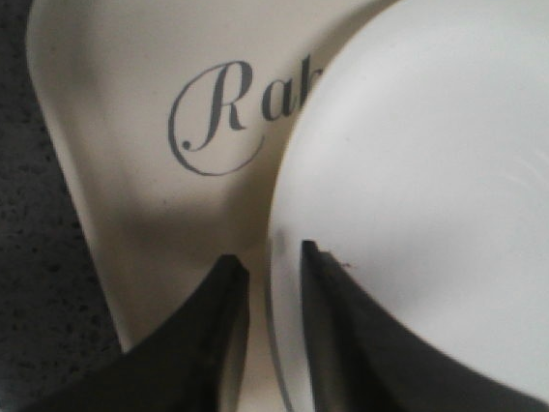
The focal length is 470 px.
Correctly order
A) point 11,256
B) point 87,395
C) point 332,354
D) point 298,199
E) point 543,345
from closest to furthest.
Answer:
point 87,395
point 332,354
point 11,256
point 298,199
point 543,345

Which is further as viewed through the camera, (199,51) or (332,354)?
(199,51)

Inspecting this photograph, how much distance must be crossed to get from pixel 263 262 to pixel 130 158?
0.162 feet

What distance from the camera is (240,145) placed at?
14.3 cm

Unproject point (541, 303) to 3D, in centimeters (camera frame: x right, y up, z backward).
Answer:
(9.8, -3.5, -17.8)

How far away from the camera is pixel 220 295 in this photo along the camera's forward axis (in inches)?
3.89

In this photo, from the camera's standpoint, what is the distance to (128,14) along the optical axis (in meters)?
0.133

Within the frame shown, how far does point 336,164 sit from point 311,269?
4.5 centimetres

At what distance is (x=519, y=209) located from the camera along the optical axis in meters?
0.176

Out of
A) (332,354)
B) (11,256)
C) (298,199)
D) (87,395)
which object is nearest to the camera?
(87,395)

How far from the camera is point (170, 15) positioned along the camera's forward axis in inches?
5.37

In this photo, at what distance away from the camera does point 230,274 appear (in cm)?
11.1

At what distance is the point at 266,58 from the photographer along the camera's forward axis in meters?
0.145

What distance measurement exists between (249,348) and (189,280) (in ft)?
0.089

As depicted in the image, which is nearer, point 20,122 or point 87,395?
point 87,395

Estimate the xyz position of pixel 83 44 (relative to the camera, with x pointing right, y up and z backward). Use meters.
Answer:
(-0.052, 0.044, -0.128)

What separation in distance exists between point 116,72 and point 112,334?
0.236 ft

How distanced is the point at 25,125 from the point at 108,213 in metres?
0.031

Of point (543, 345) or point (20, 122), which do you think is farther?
point (543, 345)

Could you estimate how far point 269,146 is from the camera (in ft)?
0.478

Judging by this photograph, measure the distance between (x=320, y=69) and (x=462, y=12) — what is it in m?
0.052

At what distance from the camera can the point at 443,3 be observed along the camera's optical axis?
0.149 metres

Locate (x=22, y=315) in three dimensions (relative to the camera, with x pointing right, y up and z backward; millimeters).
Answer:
(-64, -28, -124)
